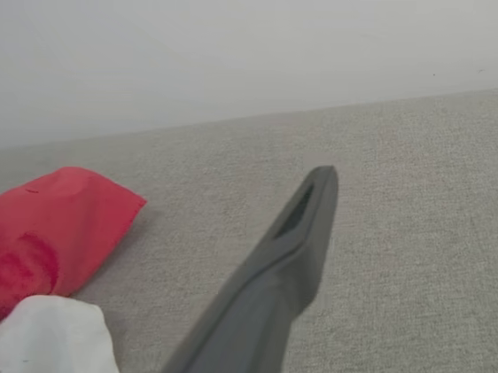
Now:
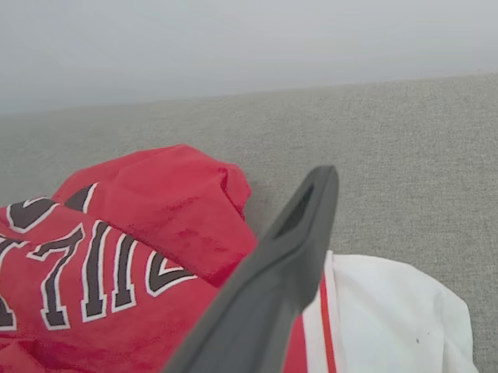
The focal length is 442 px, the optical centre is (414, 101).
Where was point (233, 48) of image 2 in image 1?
[199, 80]
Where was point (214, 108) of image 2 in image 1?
[173, 131]
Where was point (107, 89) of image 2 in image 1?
[60, 128]
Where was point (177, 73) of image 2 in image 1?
[138, 110]
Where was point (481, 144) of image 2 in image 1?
[462, 148]
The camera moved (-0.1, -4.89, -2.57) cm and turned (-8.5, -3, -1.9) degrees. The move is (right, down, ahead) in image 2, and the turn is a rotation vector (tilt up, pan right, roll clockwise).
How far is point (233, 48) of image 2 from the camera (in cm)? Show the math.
In image 1: (199, 80)
Lens distortion: small
Corrected for the turn = (199, 80) rotated by (8.5, 3, 1.9) degrees = (225, 8)
Disparity in y = 8 - 48 = -40 px
Pixels from centre = 8 - 101 = -93 px
Depth = (focal length × move down - pixels from centre × move ahead) / disparity = (442 × (-4.89) - (-93) × (-2.57)) / (-40) = (-2161.38 - 239.01) / (-40) = -2400.39 / (-40) = 60.0 cm
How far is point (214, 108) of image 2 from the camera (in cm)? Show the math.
In image 1: (173, 131)
Lens distortion: small
Corrected for the turn = (173, 131) rotated by (8.5, 3, 1.9) degrees = (202, 58)
Disparity in y = 58 - 108 = -50 px
Pixels from centre = 58 - 101 = -43 px
Depth = (focal length × move down - pixels from centre × move ahead) / disparity = (442 × (-4.89) - (-43) × (-2.57)) / (-50) = (-2161.38 - 110.51) / (-50) = -2271.89 / (-50) = 45.4 cm
